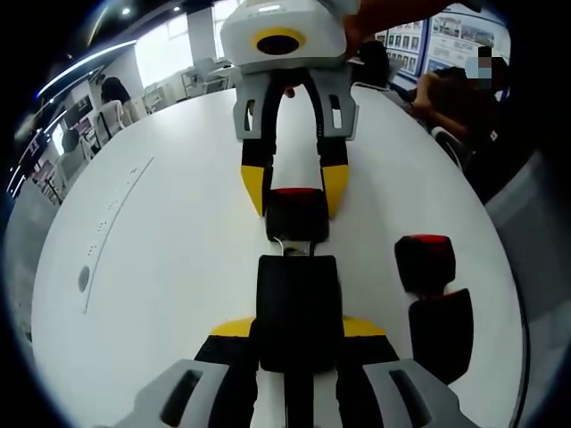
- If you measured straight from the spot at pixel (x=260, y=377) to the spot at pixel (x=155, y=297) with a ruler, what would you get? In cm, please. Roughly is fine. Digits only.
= 12
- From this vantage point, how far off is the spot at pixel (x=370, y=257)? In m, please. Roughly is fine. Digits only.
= 0.15
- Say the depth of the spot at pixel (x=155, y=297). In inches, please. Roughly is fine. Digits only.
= 5
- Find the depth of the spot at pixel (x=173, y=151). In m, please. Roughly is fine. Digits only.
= 0.27
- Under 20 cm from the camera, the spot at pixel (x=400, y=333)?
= Yes
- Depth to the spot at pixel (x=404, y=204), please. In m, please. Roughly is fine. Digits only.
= 0.18
